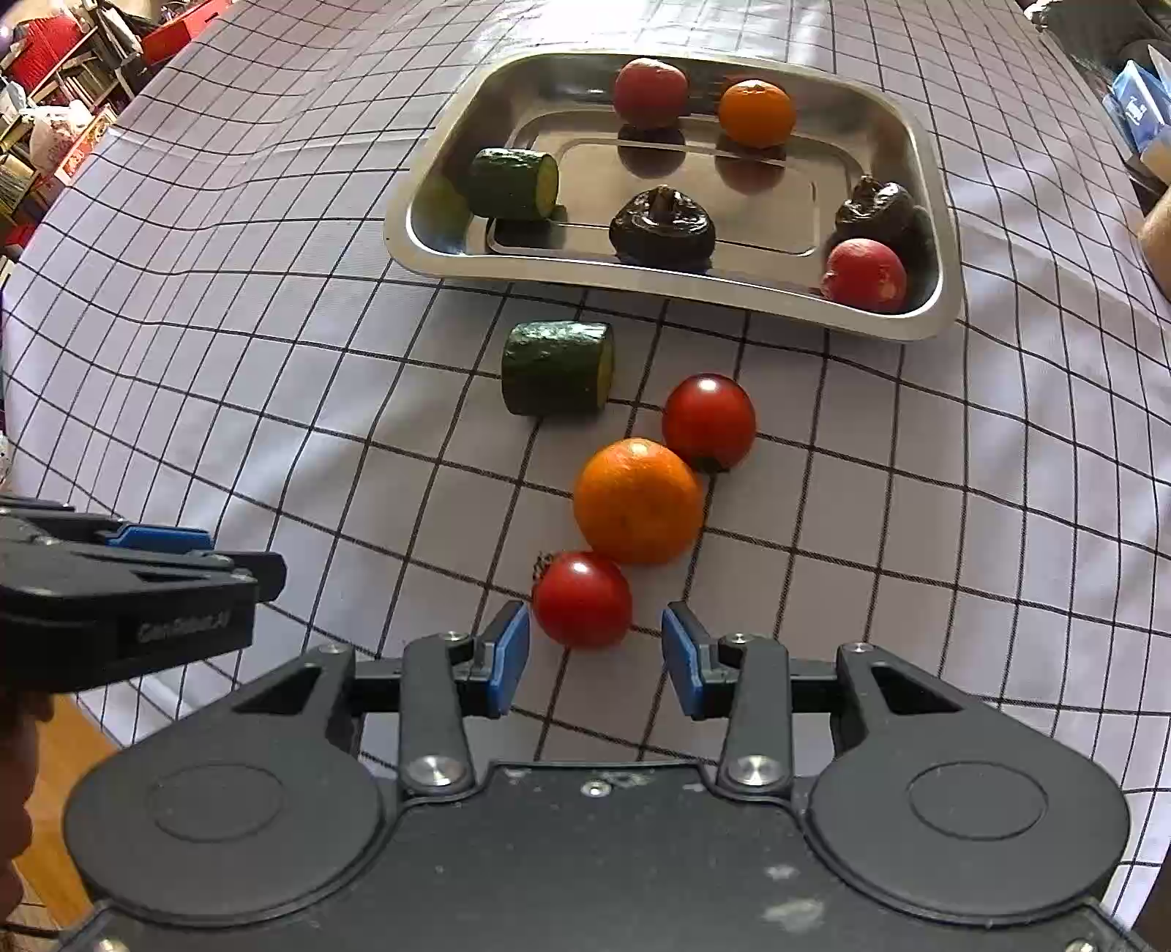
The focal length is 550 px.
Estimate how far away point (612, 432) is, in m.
0.21
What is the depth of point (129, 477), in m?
0.24
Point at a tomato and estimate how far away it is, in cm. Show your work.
Location: (708, 420)
Edges: (673, 391), (748, 453)
Span in pixels = √((748 - 673)² + (453 - 391)²) = 97 px
True span ≈ 3.4 cm
Distance from the camera = focal length · true span / span in pixels = 550 · 3.4 / 97 = 19.3 cm
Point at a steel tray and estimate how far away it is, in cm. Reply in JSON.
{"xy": [410, 234], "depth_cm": 21.4}
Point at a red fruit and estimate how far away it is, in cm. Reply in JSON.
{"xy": [651, 92], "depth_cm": 23.3}
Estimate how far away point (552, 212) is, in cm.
24.8
